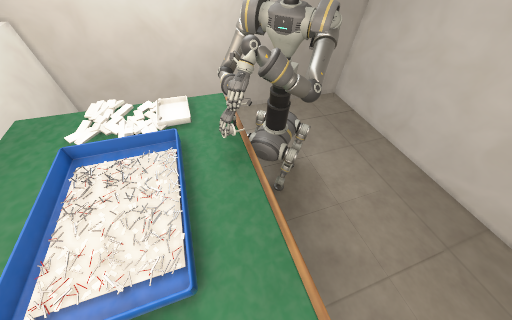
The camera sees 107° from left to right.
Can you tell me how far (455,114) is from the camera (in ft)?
5.404

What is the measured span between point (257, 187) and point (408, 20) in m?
2.275

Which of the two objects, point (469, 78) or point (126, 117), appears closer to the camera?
point (126, 117)

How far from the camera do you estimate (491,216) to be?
61.84 inches

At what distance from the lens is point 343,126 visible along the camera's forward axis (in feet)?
8.006

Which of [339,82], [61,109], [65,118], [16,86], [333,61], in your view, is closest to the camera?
[65,118]

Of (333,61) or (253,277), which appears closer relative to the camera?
(253,277)

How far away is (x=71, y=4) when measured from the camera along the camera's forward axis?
4.781 ft

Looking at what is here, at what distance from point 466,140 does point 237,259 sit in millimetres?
2147

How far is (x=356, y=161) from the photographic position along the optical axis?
204.9 cm

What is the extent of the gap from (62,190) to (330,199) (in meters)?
1.797

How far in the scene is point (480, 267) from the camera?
140.2cm

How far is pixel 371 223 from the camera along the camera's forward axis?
159.4 cm

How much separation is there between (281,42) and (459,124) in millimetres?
1790

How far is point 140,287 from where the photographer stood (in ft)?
2.062

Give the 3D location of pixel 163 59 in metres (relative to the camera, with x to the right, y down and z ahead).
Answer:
(-0.940, -1.021, 1.921)

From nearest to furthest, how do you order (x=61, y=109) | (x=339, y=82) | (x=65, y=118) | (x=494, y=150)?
1. (x=65, y=118)
2. (x=494, y=150)
3. (x=61, y=109)
4. (x=339, y=82)

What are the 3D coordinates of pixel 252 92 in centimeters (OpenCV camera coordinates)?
(-4.7, -90.3, 252.9)

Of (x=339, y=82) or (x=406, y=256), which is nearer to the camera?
(x=406, y=256)

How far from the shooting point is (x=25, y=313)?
0.575m

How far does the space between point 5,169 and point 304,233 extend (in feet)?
5.907

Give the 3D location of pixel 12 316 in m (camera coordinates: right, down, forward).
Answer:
(-0.728, 0.468, 0.565)

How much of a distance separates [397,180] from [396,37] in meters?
1.478
